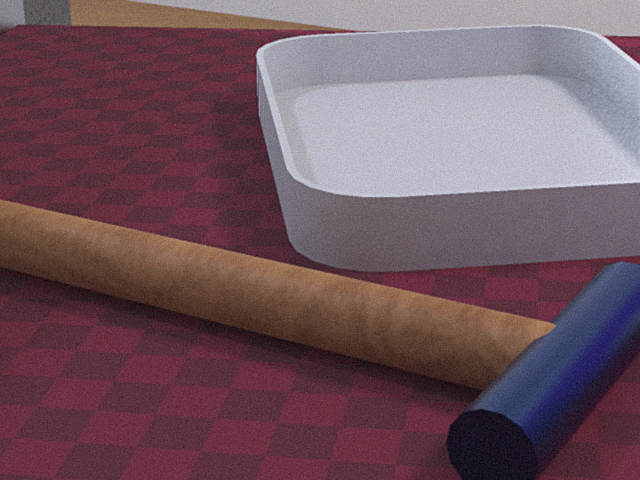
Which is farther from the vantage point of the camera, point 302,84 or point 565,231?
point 302,84

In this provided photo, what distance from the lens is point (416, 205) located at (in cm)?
49.7

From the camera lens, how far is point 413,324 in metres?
0.417

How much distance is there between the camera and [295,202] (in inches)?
20.39

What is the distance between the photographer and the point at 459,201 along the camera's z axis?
49.8cm

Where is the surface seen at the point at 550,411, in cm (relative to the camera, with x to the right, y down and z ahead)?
(6.2, 4.6, 36.6)

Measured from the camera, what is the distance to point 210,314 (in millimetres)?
457

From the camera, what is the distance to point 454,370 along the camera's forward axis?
412 mm

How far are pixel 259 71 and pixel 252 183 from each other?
88 millimetres

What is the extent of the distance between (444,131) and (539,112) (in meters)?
0.057

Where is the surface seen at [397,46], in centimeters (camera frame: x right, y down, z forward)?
(4.1, -10.3, 72.4)

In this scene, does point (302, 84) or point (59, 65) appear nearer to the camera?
point (302, 84)

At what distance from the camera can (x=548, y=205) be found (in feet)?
1.649

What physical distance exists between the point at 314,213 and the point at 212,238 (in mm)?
52

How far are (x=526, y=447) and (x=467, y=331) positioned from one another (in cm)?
6.1

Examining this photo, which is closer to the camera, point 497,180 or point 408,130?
point 497,180

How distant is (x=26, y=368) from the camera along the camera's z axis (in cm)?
44.1
